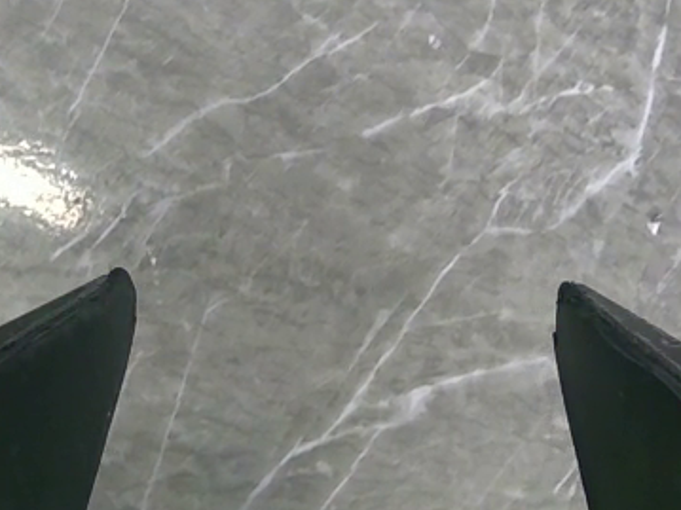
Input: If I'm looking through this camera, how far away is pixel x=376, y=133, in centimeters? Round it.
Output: roughly 36 cm
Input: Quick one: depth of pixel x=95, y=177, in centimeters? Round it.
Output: roughly 30 cm
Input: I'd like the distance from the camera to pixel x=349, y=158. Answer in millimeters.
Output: roughly 352 mm
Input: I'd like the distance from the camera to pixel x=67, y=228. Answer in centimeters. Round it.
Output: roughly 30 cm
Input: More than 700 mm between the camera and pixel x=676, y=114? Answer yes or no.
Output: no
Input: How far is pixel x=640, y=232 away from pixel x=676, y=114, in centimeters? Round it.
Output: roughly 8 cm
